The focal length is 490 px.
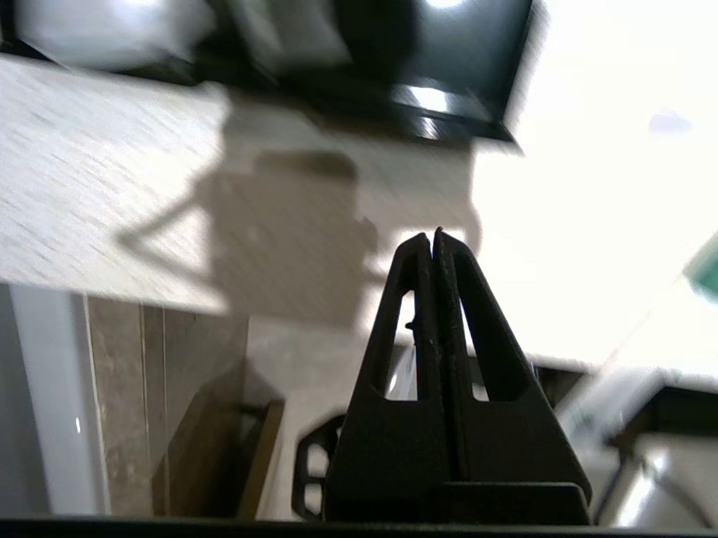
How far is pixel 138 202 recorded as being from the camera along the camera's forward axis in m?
0.257

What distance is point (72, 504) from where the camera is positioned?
0.706 m

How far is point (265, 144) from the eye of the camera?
241 millimetres

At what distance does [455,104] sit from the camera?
8.58 inches

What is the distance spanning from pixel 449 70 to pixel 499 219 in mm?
80

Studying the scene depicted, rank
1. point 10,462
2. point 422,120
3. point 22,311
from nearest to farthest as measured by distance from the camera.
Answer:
point 422,120
point 22,311
point 10,462

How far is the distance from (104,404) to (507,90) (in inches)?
25.36

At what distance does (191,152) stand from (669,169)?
24.1 cm

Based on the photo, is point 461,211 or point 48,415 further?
point 48,415

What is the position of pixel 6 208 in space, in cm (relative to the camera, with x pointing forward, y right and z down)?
(25.9, -18.0, -3.1)

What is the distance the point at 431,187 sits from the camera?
246 millimetres

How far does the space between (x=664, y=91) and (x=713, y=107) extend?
0.088ft

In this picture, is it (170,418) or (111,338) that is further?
(170,418)

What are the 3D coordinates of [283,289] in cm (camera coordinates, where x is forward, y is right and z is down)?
(27.6, -4.2, 1.1)

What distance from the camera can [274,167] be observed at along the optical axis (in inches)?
9.66

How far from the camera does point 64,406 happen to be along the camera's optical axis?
627 mm

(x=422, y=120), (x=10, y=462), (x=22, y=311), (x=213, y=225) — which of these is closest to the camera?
(x=422, y=120)

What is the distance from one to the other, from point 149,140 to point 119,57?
0.198ft

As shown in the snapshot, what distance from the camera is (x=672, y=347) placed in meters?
0.277

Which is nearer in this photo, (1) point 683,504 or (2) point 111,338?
(1) point 683,504

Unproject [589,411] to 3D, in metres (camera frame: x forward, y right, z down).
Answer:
(0.303, 0.149, 0.092)

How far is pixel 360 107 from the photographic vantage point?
217mm

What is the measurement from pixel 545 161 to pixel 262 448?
1.276 metres
